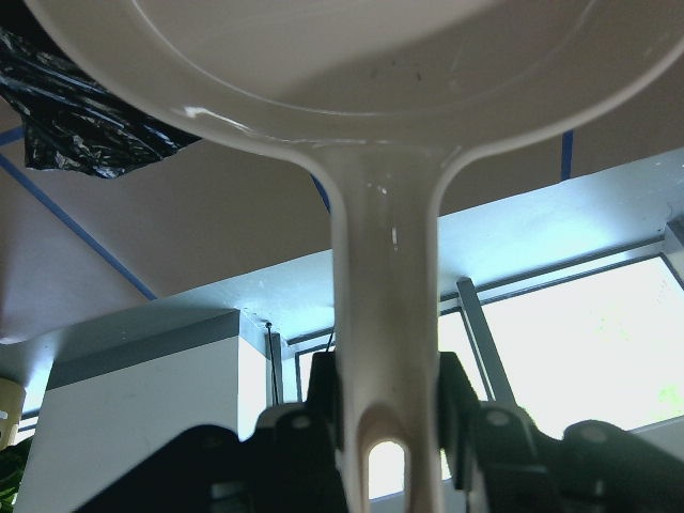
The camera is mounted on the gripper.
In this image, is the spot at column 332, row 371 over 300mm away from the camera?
no
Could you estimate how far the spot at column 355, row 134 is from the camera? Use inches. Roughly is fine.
7in
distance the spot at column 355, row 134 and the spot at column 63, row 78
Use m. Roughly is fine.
0.19m
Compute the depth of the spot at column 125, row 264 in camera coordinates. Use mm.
532mm
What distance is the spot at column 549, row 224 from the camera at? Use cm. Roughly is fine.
178cm
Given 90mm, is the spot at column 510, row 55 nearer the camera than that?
no
